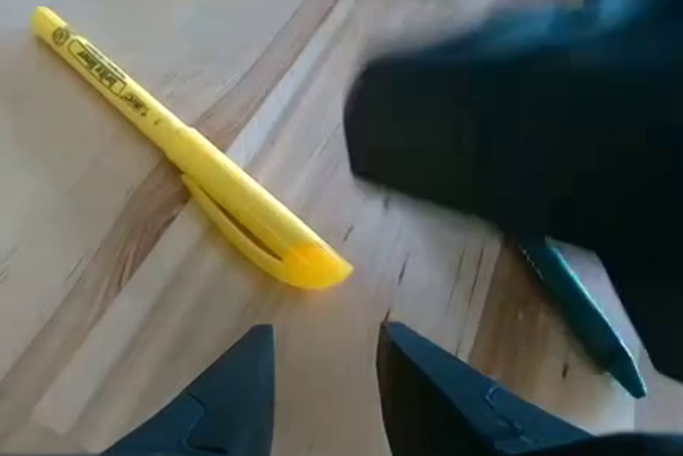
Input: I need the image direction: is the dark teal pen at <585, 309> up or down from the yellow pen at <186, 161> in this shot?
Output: down
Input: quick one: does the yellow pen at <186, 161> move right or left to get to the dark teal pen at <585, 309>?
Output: right
